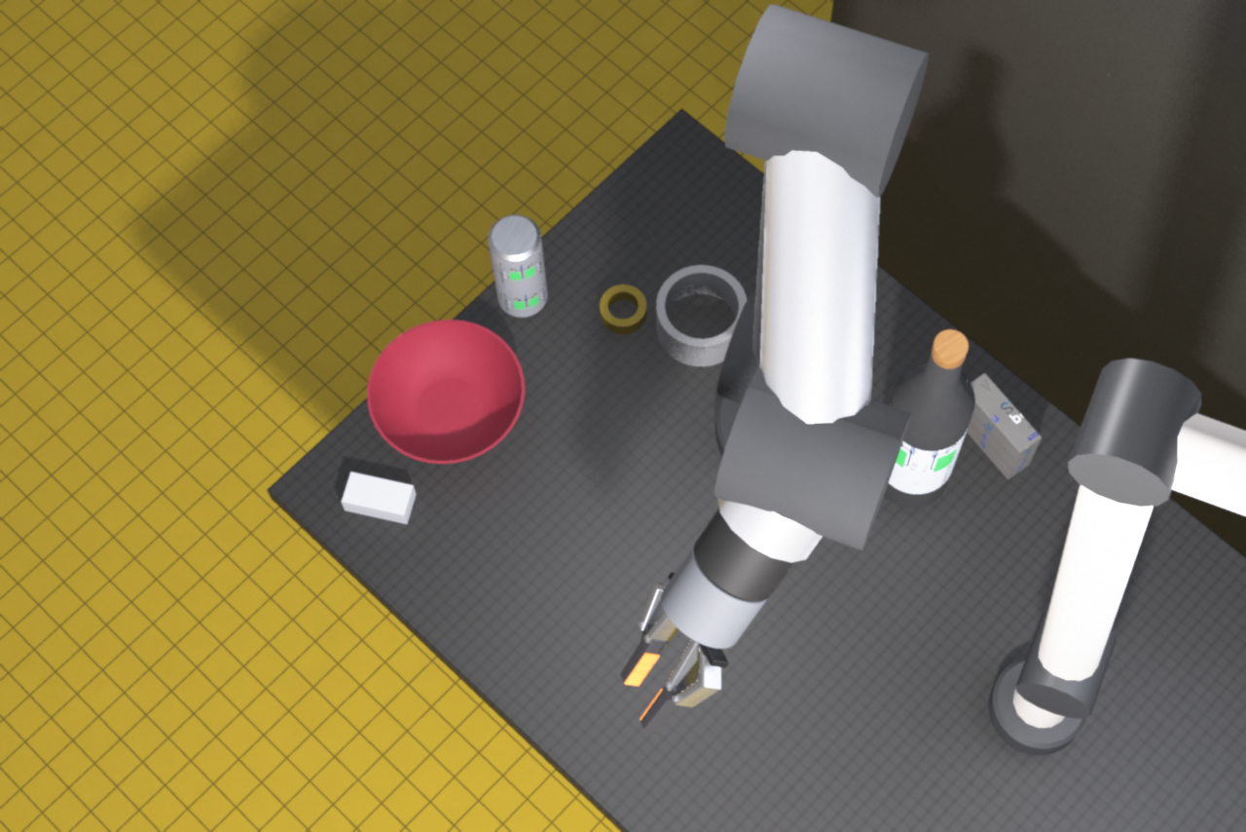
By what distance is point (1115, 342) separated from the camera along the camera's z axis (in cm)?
242.1

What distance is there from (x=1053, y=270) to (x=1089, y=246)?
0.10 metres

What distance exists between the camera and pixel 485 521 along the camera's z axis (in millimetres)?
1977

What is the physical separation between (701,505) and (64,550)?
43.30 inches

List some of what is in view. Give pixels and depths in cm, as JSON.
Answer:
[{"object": "bottle", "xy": [932, 422], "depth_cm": 179.3}, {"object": "can", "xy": [518, 265], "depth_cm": 195.6}]

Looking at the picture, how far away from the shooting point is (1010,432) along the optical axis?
192.7 centimetres

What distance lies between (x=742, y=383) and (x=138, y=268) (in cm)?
132.7

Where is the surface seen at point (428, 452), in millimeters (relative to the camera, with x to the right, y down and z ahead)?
(-197, 37, 1989)

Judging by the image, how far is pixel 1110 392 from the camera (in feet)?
4.26

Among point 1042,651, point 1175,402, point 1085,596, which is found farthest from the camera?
point 1042,651

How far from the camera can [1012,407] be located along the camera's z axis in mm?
1938

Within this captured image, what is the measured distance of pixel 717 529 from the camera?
4.842 feet

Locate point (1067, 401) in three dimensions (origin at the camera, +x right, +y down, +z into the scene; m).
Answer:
(0.594, -0.019, 2.626)

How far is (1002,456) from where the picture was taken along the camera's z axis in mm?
1963

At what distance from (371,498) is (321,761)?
2.352 ft

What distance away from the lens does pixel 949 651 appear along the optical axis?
1.92 meters

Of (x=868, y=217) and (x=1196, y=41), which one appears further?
(x=1196, y=41)

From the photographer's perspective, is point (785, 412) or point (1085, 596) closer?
point (785, 412)
